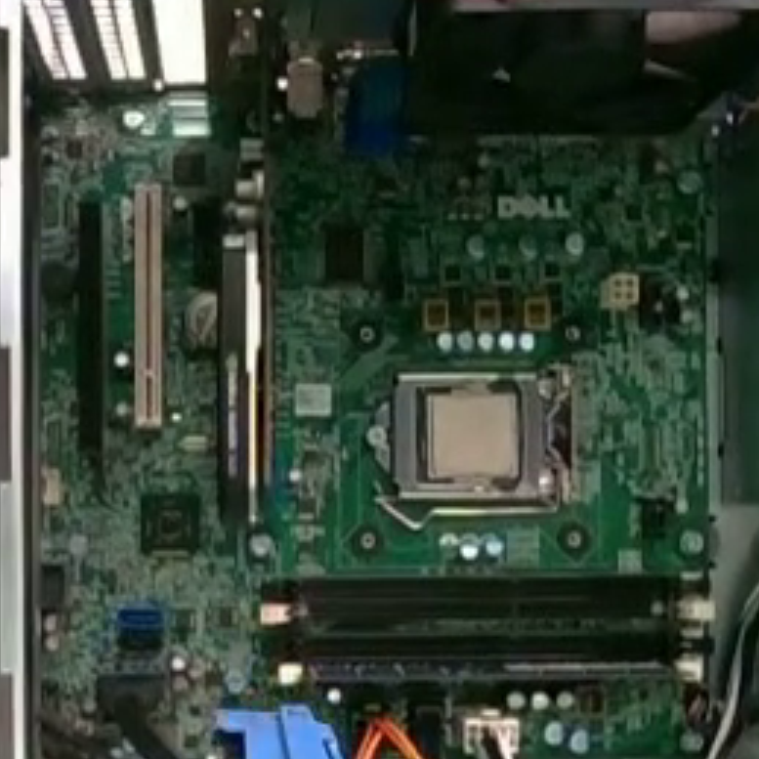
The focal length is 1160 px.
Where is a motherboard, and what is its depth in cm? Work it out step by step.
Position in the image: (376, 402)
Edges: (362, 711), (379, 152)
Span in the image = sqrt((379 - 362)^2 + (711 - 152)^2) = 559 px
Actual span ≈ 20.2 cm
Depth = focal length * actual span / span in the image = 1160 * 20.2 / 559 = 41.9 cm
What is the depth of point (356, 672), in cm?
40.9
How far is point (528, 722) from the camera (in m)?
0.42
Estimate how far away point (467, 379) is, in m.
0.42
